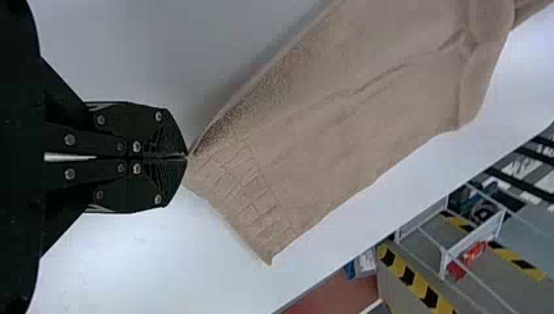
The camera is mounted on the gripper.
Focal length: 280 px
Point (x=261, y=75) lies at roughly 0.30m from the camera.
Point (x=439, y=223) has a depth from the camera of 2.26m.
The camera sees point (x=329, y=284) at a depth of 2.16m.
